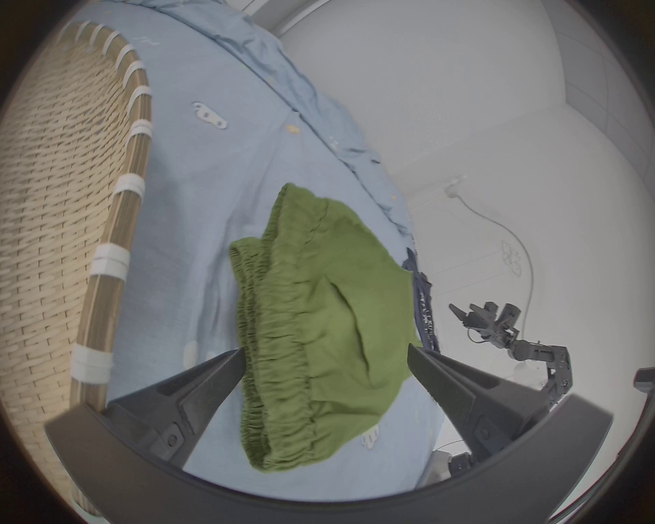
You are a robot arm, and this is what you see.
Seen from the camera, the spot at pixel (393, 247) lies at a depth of 619 millimetres.
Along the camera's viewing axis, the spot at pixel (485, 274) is 786 millimetres out.
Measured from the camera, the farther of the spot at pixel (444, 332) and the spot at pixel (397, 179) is the spot at pixel (397, 179).
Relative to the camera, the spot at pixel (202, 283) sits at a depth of 102 millimetres.
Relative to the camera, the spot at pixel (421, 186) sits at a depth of 1346 millimetres.
